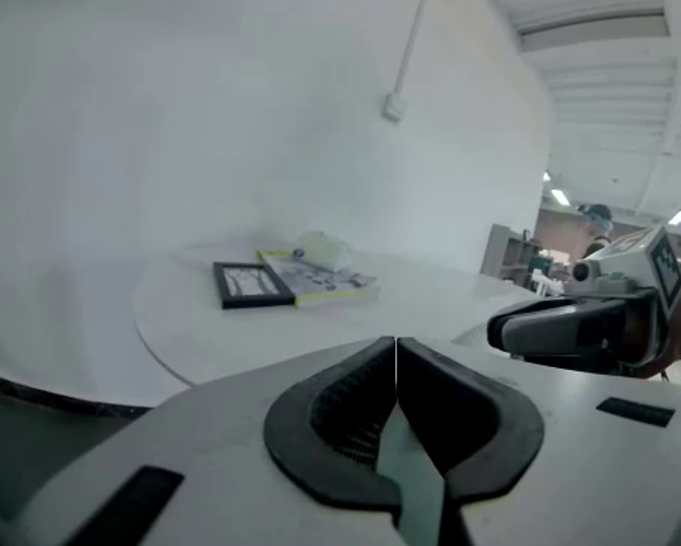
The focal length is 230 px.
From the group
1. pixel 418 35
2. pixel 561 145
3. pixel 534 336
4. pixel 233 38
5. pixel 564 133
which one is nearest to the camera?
pixel 534 336

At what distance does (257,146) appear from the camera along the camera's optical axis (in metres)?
0.575

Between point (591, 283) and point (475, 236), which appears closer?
point (591, 283)

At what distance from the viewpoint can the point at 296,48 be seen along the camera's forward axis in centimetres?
48.7

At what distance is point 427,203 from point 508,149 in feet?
2.942

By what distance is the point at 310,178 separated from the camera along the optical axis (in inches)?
26.63

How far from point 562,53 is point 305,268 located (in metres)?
2.109

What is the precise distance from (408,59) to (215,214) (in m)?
0.895

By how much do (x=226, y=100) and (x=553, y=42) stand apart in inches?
77.43

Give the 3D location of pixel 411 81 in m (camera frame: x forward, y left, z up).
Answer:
(0.672, -0.251, 0.749)

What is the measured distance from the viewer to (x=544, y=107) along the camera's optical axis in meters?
1.194

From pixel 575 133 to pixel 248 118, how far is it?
3491 mm

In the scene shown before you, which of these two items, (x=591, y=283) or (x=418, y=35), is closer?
(x=591, y=283)

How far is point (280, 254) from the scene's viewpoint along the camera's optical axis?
0.560m

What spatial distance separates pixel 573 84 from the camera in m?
0.912

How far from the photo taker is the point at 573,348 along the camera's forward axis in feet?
0.311

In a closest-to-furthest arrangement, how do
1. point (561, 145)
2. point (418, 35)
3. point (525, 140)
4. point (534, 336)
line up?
point (534, 336)
point (418, 35)
point (525, 140)
point (561, 145)

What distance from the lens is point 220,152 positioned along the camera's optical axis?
1.773 feet

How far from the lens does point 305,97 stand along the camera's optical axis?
564 millimetres

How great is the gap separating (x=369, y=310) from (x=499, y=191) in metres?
1.380

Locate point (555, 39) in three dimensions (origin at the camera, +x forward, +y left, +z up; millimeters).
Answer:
(569, -1350, 1492)

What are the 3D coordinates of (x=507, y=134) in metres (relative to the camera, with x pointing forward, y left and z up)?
(1.052, -1.071, 0.883)

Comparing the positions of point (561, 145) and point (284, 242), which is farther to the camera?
point (561, 145)
